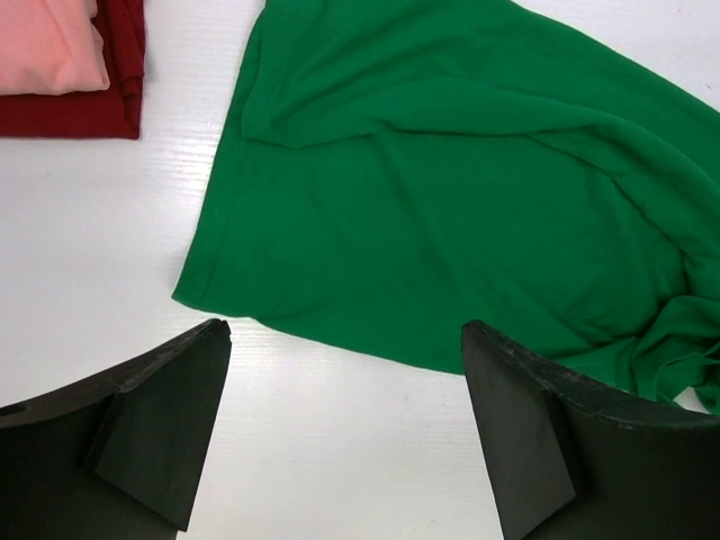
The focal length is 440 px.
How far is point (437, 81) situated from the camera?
305mm

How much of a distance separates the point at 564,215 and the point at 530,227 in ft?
0.092

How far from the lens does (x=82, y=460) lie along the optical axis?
0.072m

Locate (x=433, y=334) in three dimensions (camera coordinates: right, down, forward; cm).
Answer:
(5.5, 4.6, 34.4)

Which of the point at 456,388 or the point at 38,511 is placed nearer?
the point at 38,511

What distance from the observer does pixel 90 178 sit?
1.022 feet

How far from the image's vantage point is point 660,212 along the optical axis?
337 millimetres

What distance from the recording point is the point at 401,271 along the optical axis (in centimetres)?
33.4

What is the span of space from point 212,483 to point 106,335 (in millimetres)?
147

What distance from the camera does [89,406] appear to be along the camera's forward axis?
0.251ft

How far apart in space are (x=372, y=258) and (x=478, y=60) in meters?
0.160

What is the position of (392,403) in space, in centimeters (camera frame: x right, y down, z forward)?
(2.4, 10.4, 35.9)

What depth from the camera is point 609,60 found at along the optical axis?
31.4 centimetres

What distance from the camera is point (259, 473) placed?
363 millimetres

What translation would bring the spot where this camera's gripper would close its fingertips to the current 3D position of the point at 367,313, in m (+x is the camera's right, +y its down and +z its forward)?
(0.009, 0.012, 0.189)

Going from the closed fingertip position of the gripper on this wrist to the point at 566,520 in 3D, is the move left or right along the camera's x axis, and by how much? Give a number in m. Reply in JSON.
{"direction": "right", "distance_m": 0.042}

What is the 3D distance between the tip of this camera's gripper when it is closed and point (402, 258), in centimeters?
18.9

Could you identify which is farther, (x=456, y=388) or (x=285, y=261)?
(x=456, y=388)

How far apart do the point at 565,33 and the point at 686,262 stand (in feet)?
0.661

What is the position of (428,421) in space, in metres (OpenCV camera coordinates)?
(0.054, 0.120, 0.364)

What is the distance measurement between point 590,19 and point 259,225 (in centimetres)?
28.1

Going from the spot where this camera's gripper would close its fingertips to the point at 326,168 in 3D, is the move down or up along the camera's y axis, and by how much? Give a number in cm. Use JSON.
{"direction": "up", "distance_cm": 9.5}

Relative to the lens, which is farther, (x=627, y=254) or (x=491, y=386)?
(x=627, y=254)

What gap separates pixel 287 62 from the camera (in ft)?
0.984

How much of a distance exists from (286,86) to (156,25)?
97 mm

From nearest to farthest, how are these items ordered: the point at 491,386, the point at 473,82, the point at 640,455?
the point at 640,455 → the point at 491,386 → the point at 473,82

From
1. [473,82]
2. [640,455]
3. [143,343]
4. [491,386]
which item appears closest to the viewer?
[640,455]
